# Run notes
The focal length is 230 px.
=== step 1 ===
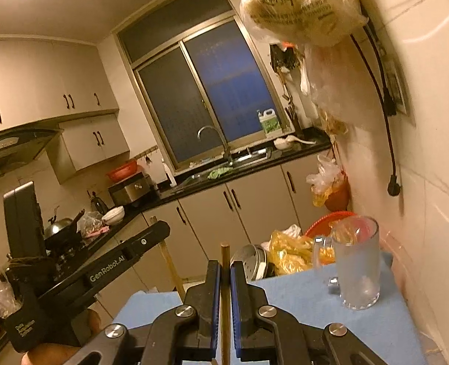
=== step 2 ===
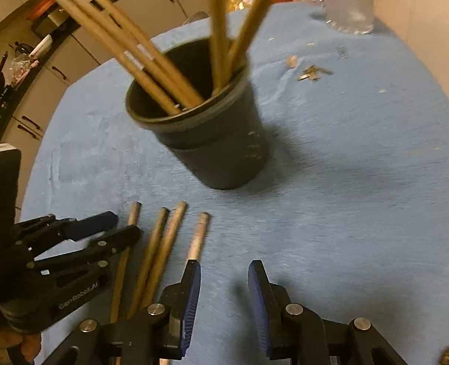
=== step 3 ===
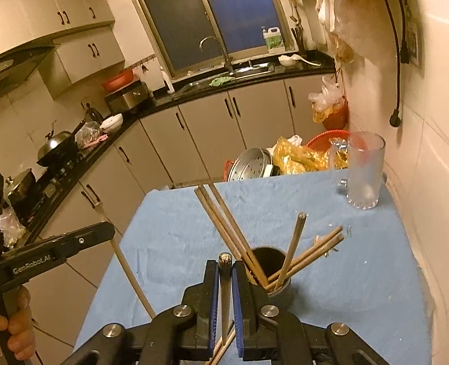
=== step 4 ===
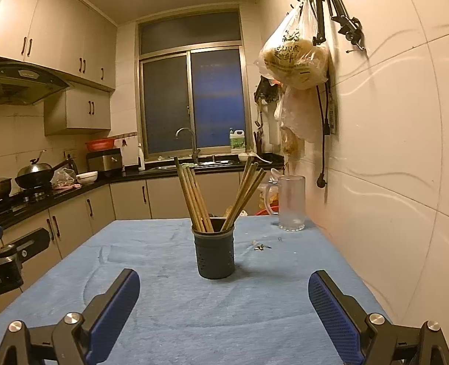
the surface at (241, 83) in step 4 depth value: 215.7 cm
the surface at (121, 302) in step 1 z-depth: 115.1 cm
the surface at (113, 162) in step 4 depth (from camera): 172.5 cm
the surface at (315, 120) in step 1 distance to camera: 143.0 cm
